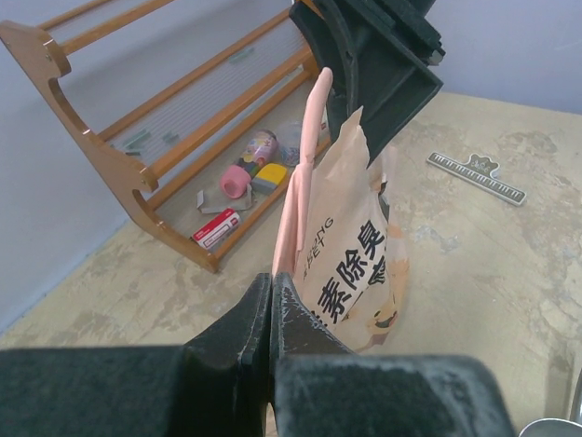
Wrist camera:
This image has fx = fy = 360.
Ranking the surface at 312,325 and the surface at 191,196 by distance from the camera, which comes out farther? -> the surface at 191,196
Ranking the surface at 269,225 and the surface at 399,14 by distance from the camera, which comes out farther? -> the surface at 269,225
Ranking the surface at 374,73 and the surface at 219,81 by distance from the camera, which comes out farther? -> the surface at 219,81
